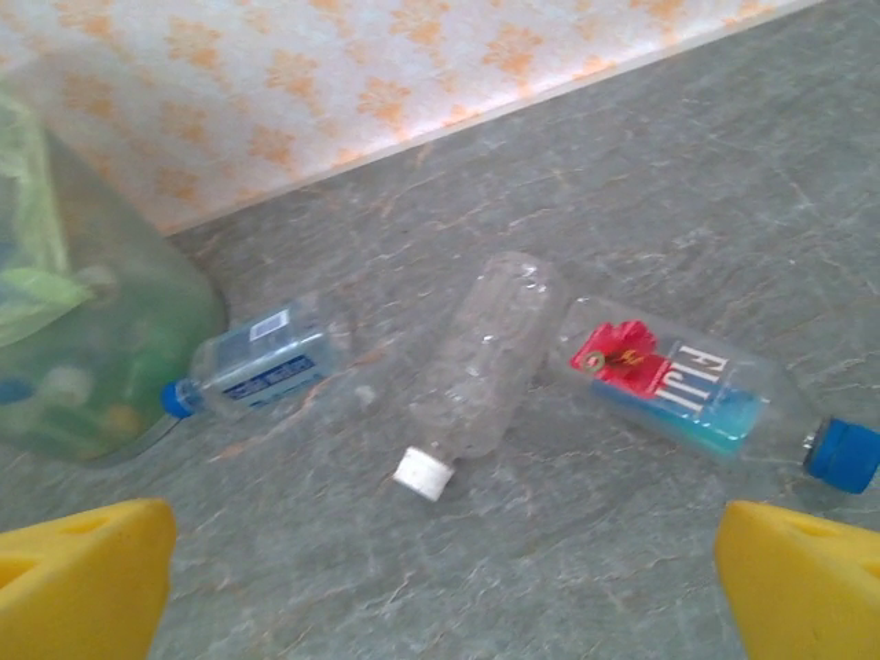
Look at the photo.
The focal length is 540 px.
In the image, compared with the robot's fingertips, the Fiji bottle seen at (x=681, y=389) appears higher.
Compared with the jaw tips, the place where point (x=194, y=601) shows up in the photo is lower.
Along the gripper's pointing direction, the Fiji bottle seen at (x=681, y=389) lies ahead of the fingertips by 159 mm.
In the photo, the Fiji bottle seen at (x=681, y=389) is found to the right of the gripper.
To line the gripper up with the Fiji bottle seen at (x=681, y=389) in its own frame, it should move 118 mm right and 74 mm down.
